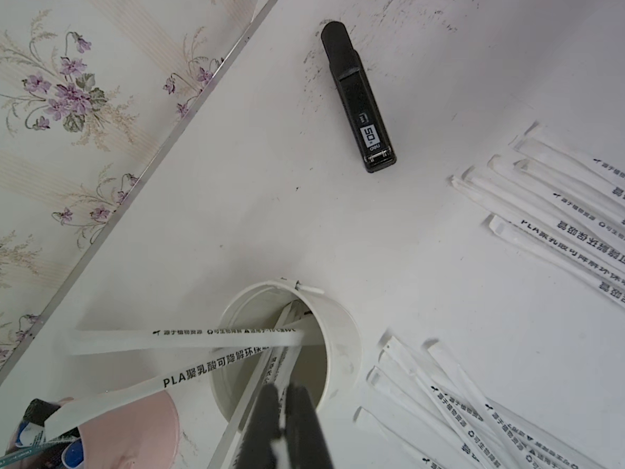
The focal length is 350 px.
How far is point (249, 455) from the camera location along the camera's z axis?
7.3 cm

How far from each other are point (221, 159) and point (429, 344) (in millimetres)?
306

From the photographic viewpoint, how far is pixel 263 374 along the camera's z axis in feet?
0.901

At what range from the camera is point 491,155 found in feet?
1.117

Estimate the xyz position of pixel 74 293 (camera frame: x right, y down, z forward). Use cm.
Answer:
(-32.4, 7.3, 47.2)

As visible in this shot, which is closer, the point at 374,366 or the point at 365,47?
the point at 374,366

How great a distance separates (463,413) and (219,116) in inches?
15.94

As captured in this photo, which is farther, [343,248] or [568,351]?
[343,248]

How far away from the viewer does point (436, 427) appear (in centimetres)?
31.0

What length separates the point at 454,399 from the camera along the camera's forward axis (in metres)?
0.312

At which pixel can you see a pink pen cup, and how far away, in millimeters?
(132, 432), 327 millimeters

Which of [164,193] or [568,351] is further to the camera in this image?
[164,193]

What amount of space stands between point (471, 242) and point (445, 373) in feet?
0.354

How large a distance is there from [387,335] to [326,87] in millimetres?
268

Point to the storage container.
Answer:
(340, 328)

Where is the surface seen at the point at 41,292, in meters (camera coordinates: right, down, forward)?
(-0.384, 0.075, 0.490)

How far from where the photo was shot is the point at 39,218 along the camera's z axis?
0.435 meters

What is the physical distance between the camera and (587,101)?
325 mm

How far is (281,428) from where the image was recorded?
9.3 centimetres
